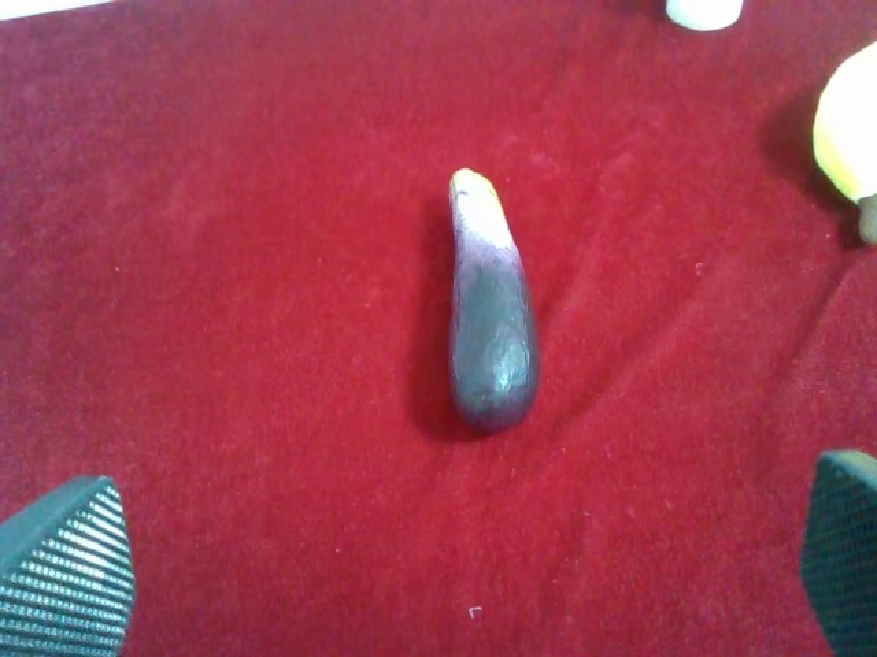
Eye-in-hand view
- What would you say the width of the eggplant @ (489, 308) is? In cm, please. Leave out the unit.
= 3.7
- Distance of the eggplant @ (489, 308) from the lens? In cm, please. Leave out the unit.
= 38.8
